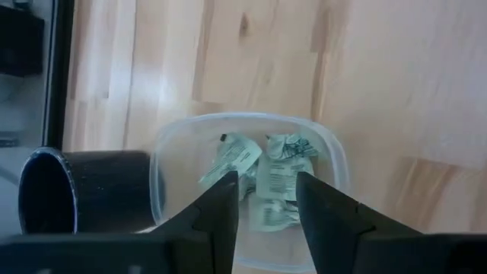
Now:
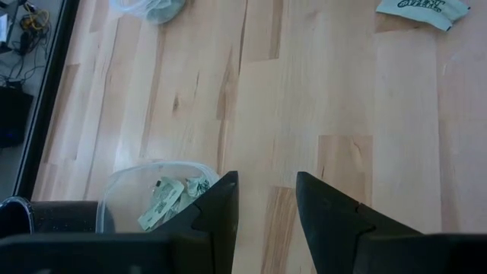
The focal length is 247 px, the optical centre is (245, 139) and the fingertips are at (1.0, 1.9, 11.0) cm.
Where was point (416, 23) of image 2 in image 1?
out of view
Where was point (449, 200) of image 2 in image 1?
out of view
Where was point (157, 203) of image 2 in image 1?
[223, 164]
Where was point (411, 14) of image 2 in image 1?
out of view
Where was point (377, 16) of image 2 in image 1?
out of view
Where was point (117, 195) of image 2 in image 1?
[169, 153]
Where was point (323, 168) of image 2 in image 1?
out of view
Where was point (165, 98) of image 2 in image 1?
[227, 17]
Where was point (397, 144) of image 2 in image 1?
out of view
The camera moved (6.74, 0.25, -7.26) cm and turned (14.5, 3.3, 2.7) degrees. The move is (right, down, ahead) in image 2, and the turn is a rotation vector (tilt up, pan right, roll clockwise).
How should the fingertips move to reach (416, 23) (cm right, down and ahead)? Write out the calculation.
Match in image 1: out of view, so can't triangulate
Estimated depth ≈ 20.0 cm
Right of the camera ≈ 14.0 cm
Down from the camera ≈ -9.5 cm
Offset = (right, down, depth) - fingertips = (14.0, -9.5, 20.0) - (1.0, 1.9, 11.0) = (13.0, -11.4, 9.0) cm
Is that point where the fingertips would close? no
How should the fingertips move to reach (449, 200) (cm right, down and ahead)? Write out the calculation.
Match in image 1: out of view, so can't triangulate
Estimated depth ≈ 17.0 cm
Right of the camera ≈ 14.2 cm
Down from the camera ≈ 4.3 cm
Offset = (right, down, depth) - fingertips = (14.2, 4.3, 17.0) - (1.0, 1.9, 11.0) = (13.2, 2.4, 6.0) cm
Is that point where the fingertips would close? no
